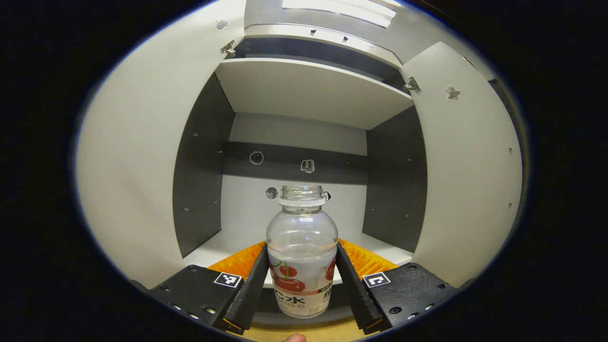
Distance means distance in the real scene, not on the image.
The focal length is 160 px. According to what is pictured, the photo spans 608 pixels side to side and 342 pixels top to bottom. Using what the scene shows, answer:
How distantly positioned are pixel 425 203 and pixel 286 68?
1.418 ft

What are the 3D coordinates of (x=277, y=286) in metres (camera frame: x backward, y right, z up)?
(-0.103, -0.024, -0.119)

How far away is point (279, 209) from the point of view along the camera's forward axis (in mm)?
444

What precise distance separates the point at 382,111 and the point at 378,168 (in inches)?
7.93

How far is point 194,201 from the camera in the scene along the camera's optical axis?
0.796 ft

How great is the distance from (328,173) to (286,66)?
1.191 feet

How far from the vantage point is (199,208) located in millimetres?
266

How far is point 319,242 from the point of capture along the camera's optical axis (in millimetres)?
103

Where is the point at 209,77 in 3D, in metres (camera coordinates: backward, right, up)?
(-0.179, -0.167, 0.196)

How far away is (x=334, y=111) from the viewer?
1.335ft

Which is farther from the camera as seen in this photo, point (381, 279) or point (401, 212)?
point (401, 212)

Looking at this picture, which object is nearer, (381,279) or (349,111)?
(381,279)

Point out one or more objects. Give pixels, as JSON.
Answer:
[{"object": "clear glossy plastic bottle", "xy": [302, 238]}]

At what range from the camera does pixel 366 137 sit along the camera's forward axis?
20.22 inches

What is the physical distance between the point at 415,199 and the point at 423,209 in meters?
0.036

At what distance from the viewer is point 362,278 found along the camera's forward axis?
6.9 centimetres

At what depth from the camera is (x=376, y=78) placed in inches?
14.44

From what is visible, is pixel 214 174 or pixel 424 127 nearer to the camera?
pixel 424 127
